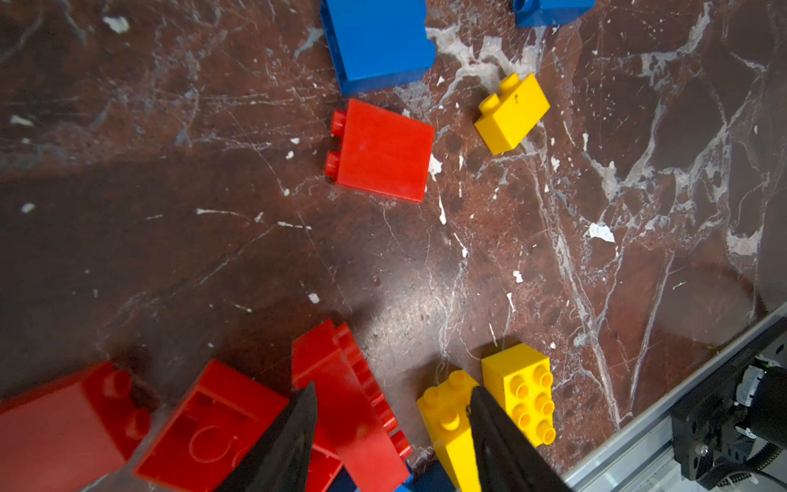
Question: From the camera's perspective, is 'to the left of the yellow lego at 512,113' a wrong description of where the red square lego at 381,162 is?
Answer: no

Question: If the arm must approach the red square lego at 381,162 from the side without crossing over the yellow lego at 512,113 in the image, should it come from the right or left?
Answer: left

